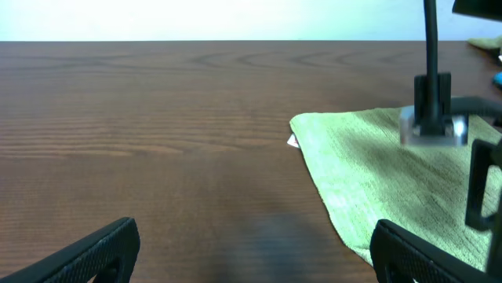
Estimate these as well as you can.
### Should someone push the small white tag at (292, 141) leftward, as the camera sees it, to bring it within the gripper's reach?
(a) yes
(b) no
(a)

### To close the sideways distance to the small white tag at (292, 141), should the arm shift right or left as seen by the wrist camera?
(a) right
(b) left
(a)

